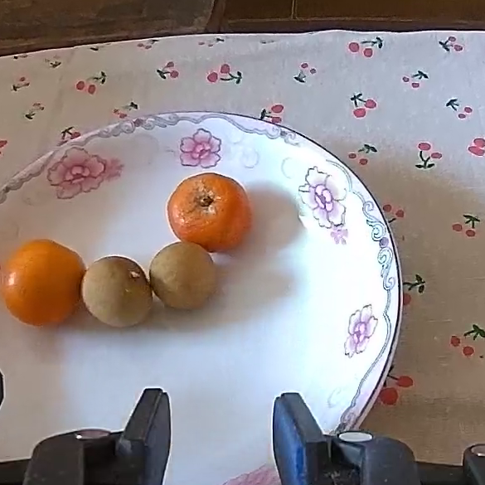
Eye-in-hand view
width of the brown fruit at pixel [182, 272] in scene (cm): 2.6
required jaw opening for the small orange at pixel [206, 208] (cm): 3.5
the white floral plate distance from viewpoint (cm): 23.5
